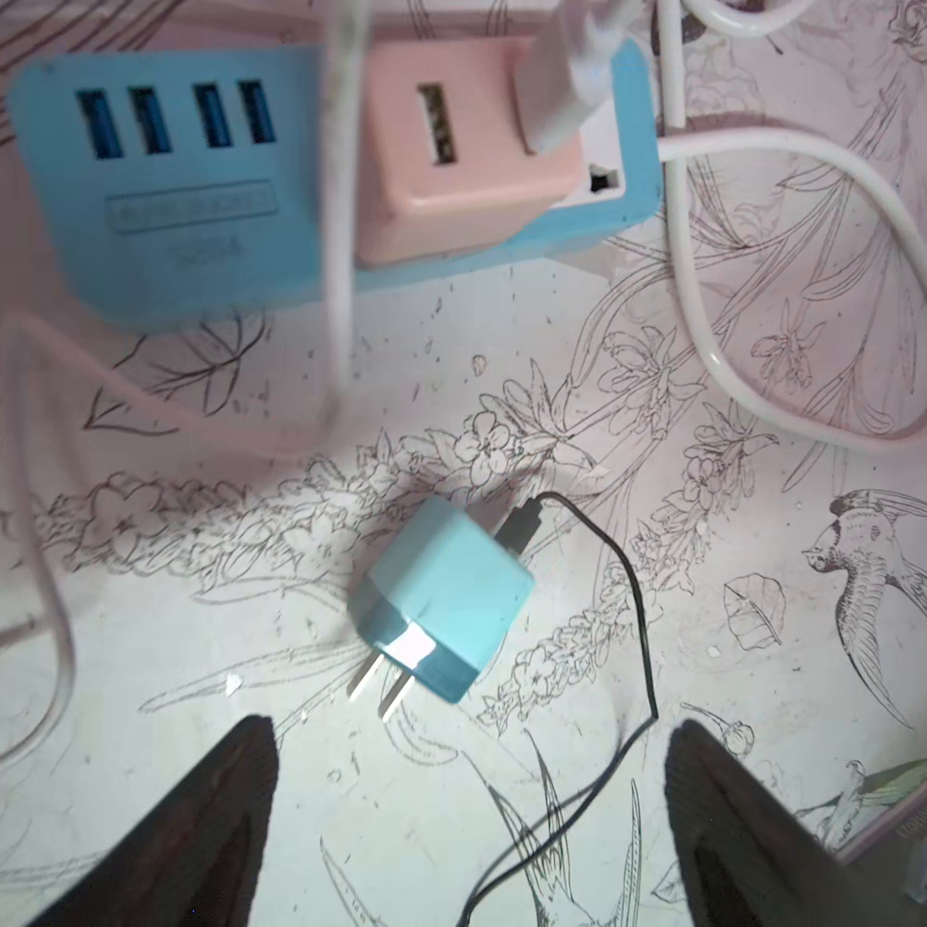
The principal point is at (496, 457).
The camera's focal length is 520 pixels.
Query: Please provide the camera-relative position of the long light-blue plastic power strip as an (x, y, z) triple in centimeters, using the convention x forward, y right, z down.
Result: (11.2, -6.6, -6.3)
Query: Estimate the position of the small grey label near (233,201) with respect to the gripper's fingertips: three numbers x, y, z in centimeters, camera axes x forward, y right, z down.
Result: (2.1, -5.4, -10.4)
